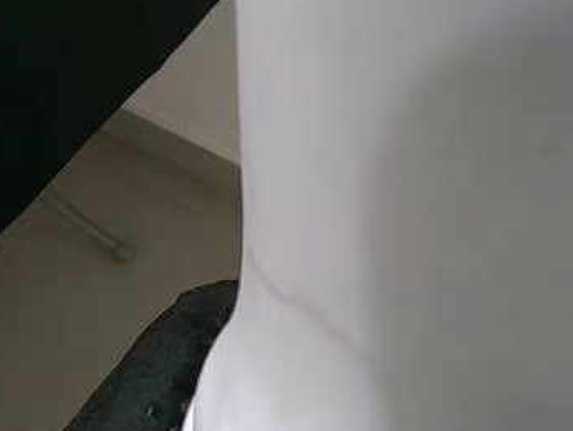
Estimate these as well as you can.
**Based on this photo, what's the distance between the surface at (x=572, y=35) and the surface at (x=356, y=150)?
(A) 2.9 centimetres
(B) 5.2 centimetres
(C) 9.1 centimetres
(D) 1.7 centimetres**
(D) 1.7 centimetres

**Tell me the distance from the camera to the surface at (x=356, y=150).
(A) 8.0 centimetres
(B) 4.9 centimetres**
(B) 4.9 centimetres

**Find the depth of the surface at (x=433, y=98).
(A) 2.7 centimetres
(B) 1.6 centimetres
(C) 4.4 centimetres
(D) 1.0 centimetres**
(C) 4.4 centimetres

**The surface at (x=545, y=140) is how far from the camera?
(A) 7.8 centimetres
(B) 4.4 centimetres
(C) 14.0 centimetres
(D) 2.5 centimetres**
(B) 4.4 centimetres

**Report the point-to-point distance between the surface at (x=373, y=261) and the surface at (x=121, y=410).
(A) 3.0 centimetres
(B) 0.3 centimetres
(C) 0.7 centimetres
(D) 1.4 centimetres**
(A) 3.0 centimetres

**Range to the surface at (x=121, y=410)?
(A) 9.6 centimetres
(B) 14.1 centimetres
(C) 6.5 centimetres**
(C) 6.5 centimetres

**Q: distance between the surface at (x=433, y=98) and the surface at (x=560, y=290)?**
1.7 centimetres

